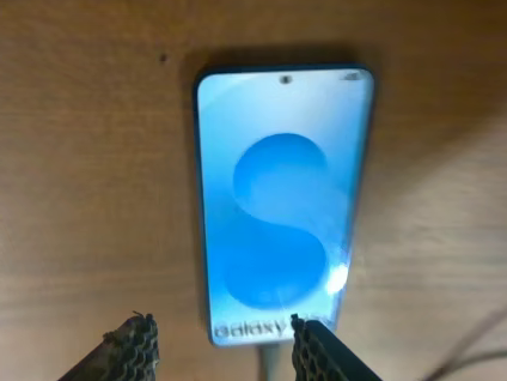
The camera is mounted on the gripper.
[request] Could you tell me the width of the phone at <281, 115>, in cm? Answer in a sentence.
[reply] Edge to edge, the phone at <281, 115> spans 7.5 centimeters.
